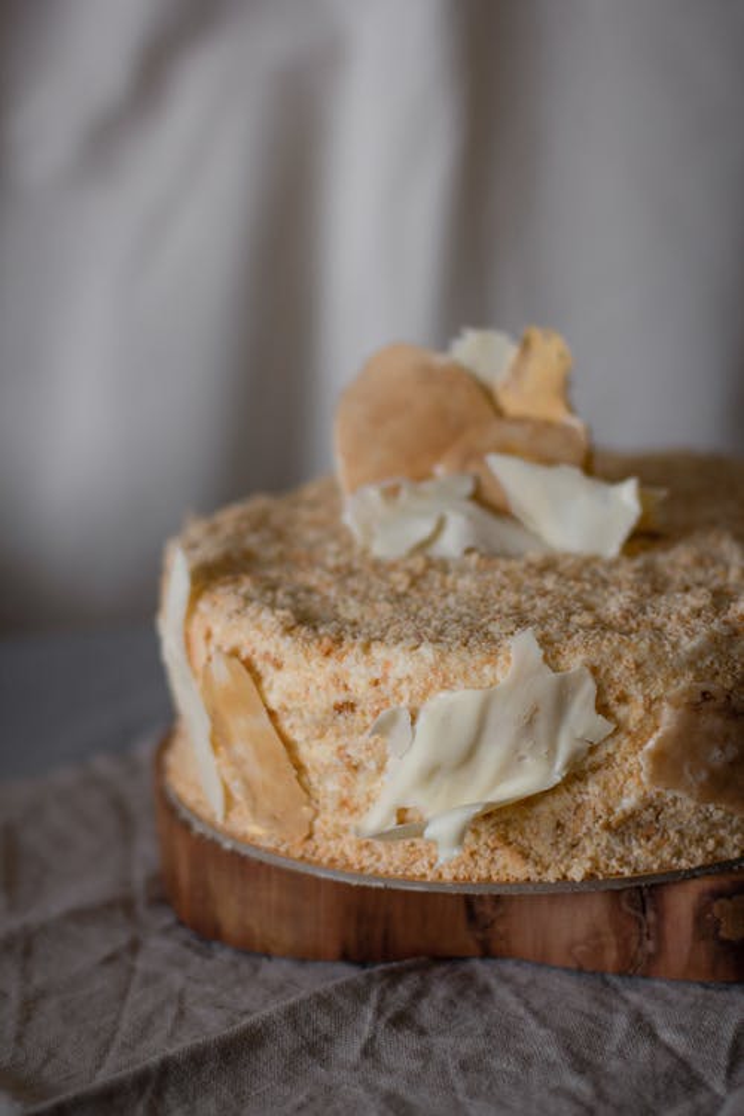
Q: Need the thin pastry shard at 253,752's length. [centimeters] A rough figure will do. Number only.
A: 5
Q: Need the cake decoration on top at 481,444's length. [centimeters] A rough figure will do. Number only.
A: 9
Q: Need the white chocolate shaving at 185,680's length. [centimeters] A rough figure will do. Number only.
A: 7
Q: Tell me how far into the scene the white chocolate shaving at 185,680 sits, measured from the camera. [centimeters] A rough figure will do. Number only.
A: 51
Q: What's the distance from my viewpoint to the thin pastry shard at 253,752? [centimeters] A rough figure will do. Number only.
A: 48
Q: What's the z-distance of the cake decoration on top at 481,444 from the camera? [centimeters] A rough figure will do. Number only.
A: 55
